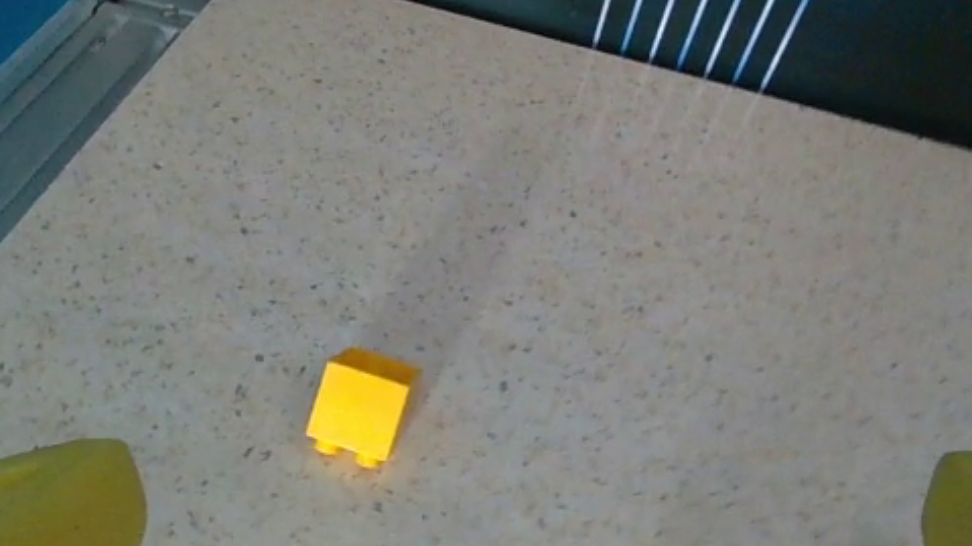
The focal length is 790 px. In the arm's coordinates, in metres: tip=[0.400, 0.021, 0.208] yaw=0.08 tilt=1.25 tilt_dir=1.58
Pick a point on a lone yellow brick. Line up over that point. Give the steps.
Lone yellow brick: at (360, 406)
Going straight down, the gripper lands: below the picture
Error right in the picture ≈ -0.028 m
Error up in the picture ≈ 0.104 m
Picture right, in the arm's axes = (cos(yaw), sin(yaw)) = (cos(0.08), sin(0.08)) = (0.997, 0.080)
Picture up, in the arm's axes = (-sin(yaw), cos(yaw)) = (-0.080, 0.997)
Move = error right × picture right + error up × picture up = -0.028 × (0.997, 0.080) + 0.104 × (-0.080, 0.997) = (-0.036, 0.101) m
Goal = tip + move = (0.400, 0.021) + (-0.036, 0.101) = (0.364, 0.122) m
Distance to move = √((-0.036)² + 0.101²) = 0.107 m
Lined up before moving (within 0.02 m)? 0.107 ≥ 0.02, so no
